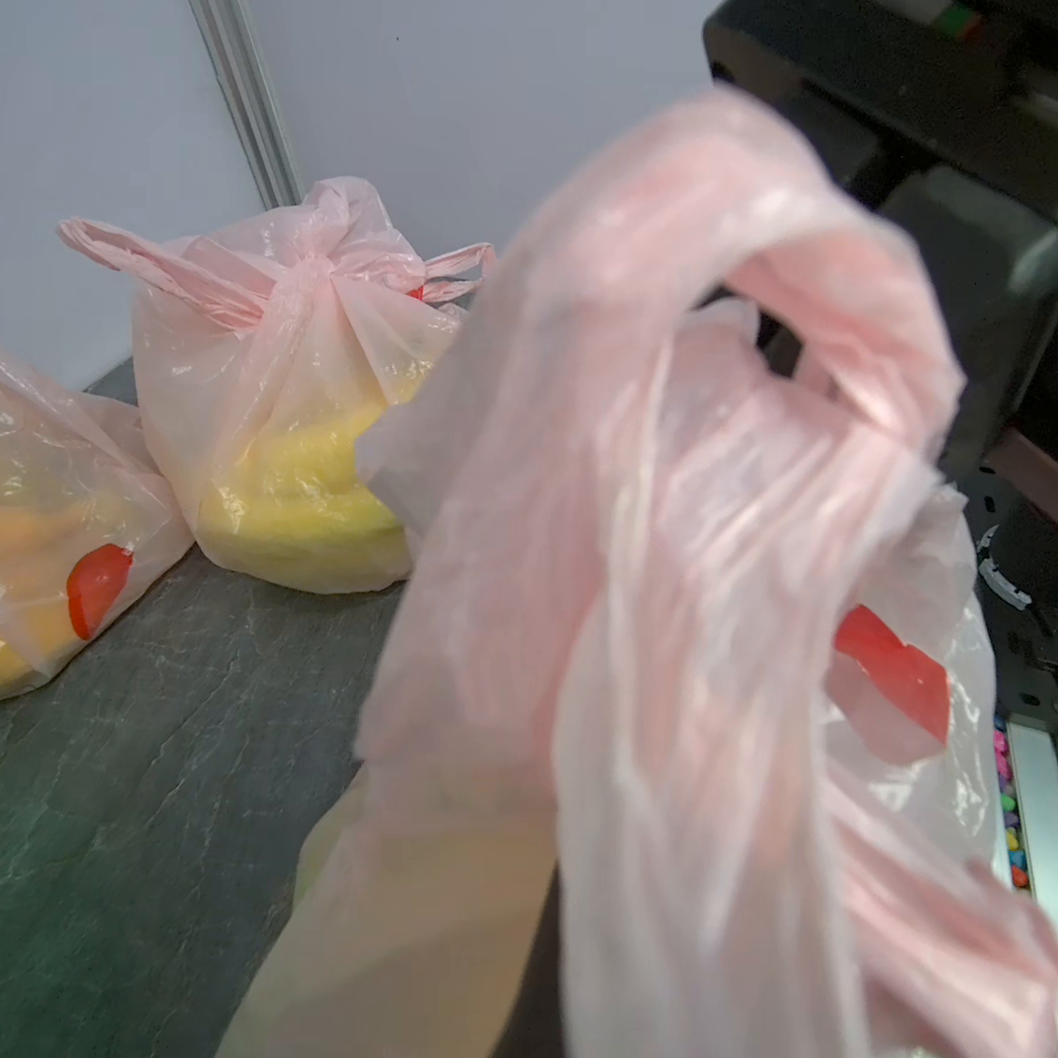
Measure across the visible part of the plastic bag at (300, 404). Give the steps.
True size ~ 21.3 cm
Opposite edges: (271, 211), (329, 591)
Size in pixels = sqrt((329 - 271)**2 + (591 - 211)**2) = 384 px
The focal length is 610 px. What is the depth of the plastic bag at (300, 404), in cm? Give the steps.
Depth = focal length * true size / size in pixels = 610 * 21.3 / 384 = 33.8 cm
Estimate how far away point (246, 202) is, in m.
0.702
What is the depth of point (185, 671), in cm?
35.3
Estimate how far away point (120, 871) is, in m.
0.285
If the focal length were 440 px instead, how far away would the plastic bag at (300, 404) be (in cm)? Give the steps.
Depth = focal length * true size / size in pixels = 440 * 21.3 / 384 = 24.4 cm
